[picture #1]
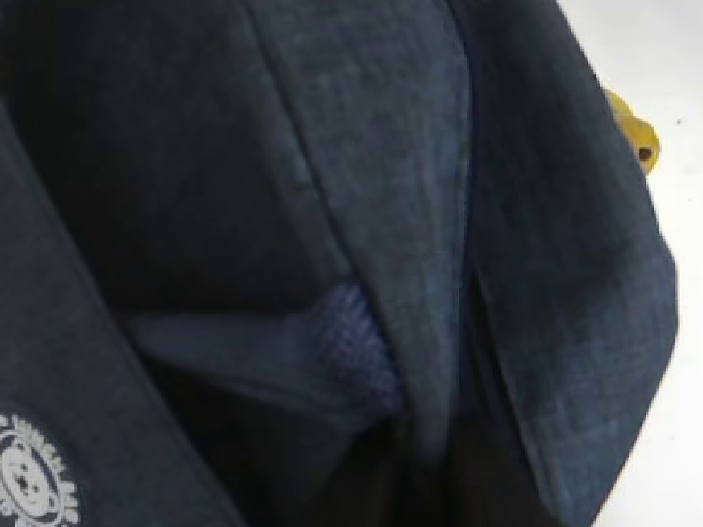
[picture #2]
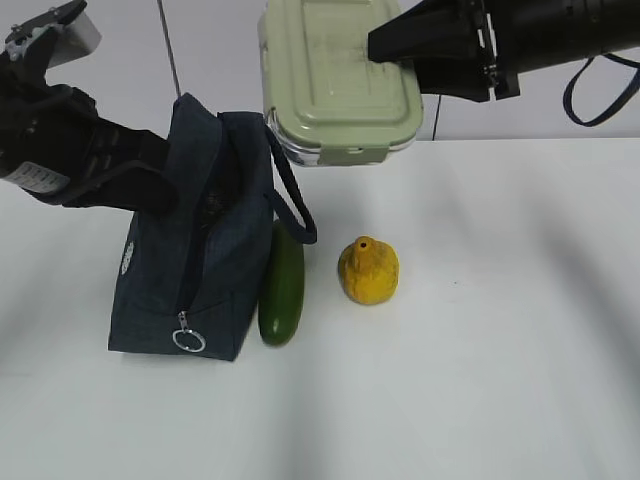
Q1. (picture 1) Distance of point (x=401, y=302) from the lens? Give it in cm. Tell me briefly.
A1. Point (x=401, y=302) appears at a camera distance of 9.6cm.

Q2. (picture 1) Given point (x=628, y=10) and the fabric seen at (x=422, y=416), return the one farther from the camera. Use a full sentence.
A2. Of point (x=628, y=10) and the fabric seen at (x=422, y=416), the more remote from the camera is point (x=628, y=10).

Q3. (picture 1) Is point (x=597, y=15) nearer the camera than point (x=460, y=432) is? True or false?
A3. False

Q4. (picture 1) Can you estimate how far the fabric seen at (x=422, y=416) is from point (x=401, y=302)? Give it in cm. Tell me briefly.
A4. Point (x=401, y=302) and the fabric seen at (x=422, y=416) are 1.5cm apart.

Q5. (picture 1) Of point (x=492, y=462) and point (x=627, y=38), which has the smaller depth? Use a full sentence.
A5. Of the two, point (x=492, y=462) and point (x=627, y=38), the one nearest the camera is point (x=492, y=462).

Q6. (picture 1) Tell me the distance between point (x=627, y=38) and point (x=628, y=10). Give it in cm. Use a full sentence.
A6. The vector from point (x=627, y=38) to point (x=628, y=10) has a length of 1.9cm.

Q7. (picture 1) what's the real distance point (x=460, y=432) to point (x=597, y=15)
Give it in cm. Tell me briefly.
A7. The straight-line distance between point (x=460, y=432) and point (x=597, y=15) is 37.2cm.

